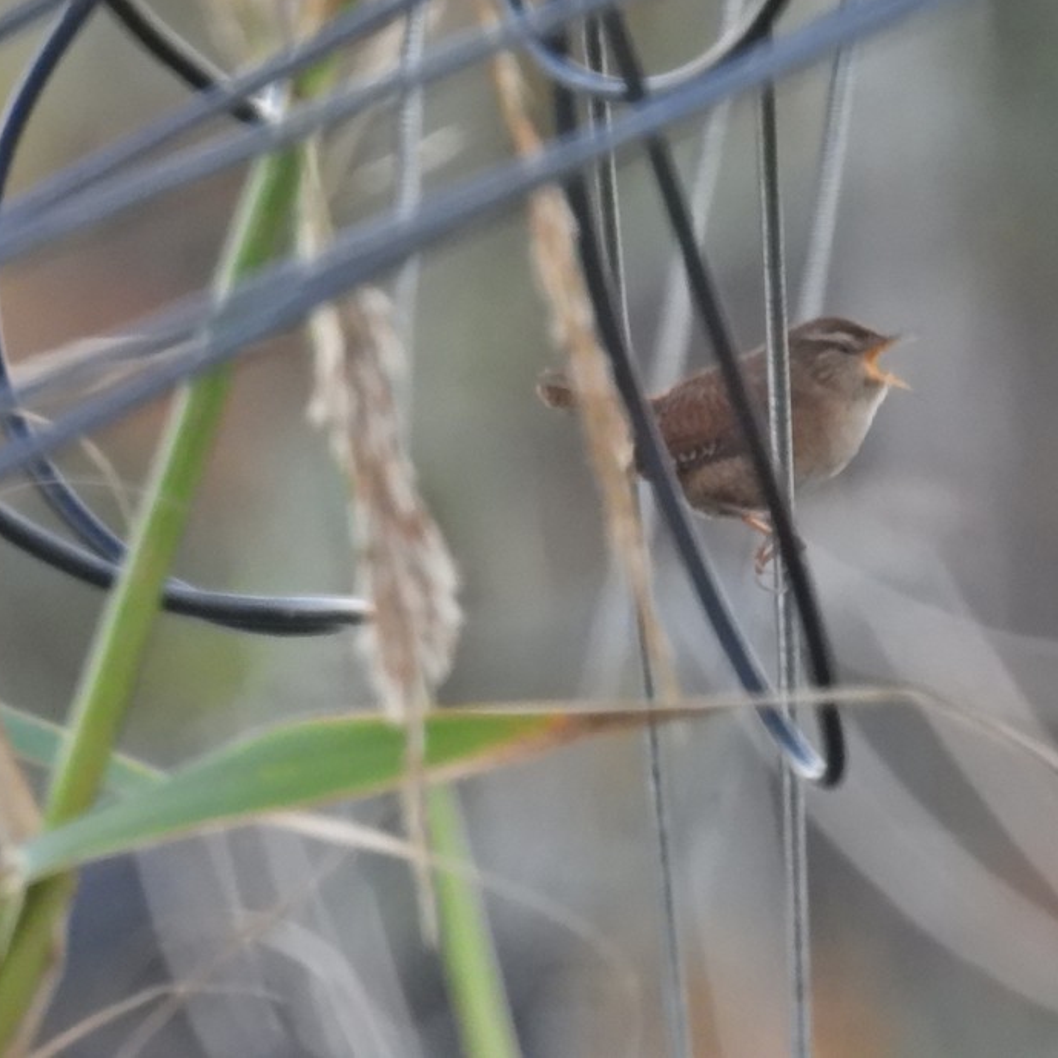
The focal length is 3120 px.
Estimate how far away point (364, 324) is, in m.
0.744
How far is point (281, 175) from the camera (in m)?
0.765
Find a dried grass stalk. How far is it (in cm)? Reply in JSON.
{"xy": [587, 369], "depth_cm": 72.9}
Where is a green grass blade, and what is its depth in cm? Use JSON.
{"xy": [306, 773], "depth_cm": 73.1}
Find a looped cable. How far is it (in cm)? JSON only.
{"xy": [717, 337], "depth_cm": 88.8}
